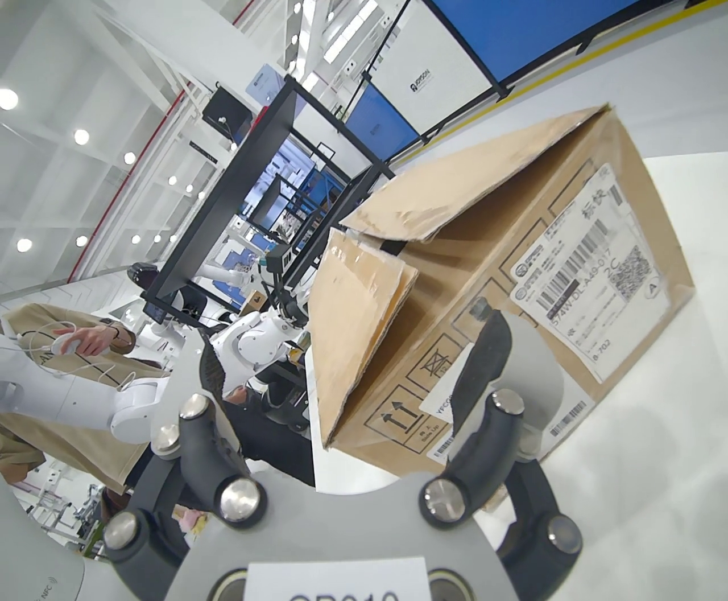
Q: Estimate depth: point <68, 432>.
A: approx. 26 inches
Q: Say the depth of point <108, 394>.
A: approx. 22 inches
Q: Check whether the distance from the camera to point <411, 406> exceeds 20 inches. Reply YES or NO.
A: NO
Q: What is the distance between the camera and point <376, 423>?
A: approx. 6 inches
